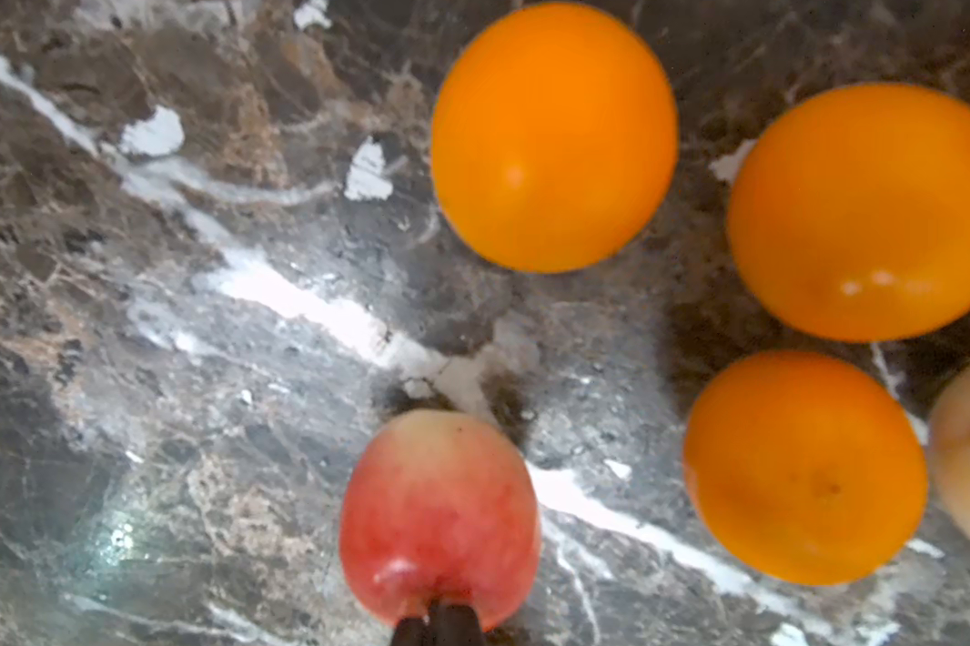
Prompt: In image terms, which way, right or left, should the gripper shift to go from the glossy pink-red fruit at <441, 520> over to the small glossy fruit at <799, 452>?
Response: right

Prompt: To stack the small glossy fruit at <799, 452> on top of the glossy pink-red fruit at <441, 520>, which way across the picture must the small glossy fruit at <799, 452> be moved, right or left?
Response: left

